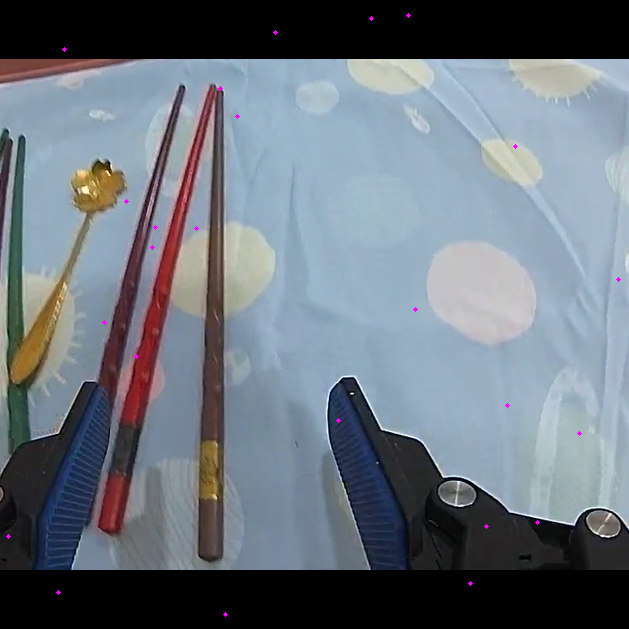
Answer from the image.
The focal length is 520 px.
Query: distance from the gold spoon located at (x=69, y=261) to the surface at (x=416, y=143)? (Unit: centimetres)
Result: 17.6 centimetres
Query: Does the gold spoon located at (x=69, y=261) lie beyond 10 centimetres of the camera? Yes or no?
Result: Yes
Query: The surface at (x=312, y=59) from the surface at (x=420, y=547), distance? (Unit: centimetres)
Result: 28.0 centimetres
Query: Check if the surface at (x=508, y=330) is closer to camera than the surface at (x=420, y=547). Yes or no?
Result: No
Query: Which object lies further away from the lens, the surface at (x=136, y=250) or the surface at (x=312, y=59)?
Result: The surface at (x=312, y=59)
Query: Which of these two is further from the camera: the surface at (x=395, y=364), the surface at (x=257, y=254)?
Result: The surface at (x=257, y=254)
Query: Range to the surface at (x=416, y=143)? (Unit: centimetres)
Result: 24.6 centimetres
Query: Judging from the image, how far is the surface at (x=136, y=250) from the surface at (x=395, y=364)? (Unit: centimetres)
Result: 11.9 centimetres
